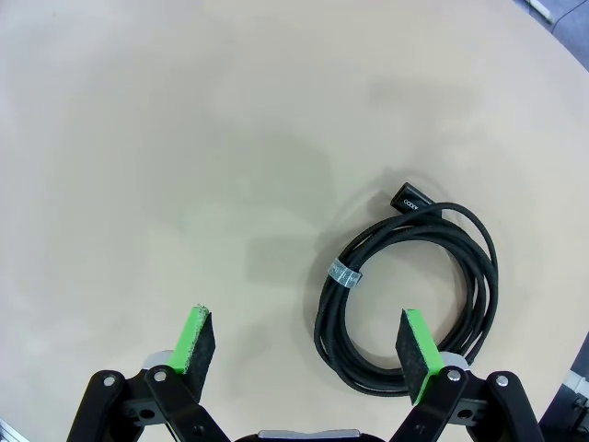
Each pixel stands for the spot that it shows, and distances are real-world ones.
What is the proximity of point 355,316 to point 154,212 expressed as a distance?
15.2cm

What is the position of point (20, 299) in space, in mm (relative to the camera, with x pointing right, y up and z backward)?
(-233, -62, -203)

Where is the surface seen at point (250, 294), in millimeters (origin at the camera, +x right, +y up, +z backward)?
(-31, -45, -213)

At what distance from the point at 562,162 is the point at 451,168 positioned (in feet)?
0.406

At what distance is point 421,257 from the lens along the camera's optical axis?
0.713ft

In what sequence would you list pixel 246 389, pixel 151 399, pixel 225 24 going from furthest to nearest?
pixel 246 389, pixel 225 24, pixel 151 399

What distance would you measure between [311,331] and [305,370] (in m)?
0.031

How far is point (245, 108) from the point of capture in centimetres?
20.2

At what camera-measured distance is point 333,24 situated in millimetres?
200

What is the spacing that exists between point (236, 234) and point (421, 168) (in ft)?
0.427

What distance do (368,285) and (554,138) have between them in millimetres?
207

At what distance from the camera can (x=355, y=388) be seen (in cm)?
20.7

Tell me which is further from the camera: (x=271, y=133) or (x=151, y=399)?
(x=271, y=133)

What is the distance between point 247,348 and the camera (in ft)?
0.708

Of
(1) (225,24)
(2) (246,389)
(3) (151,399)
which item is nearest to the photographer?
(3) (151,399)

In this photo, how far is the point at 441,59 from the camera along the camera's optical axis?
0.206 meters

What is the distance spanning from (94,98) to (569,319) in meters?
0.449

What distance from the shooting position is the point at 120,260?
206 mm

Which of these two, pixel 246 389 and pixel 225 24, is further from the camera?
pixel 246 389

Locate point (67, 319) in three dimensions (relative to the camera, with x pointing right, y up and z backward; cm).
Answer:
(-17.9, -7.3, -20.7)

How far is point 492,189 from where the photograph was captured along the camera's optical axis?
8.50 inches

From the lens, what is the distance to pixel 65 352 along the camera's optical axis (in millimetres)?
209

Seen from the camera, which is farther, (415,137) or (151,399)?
(415,137)
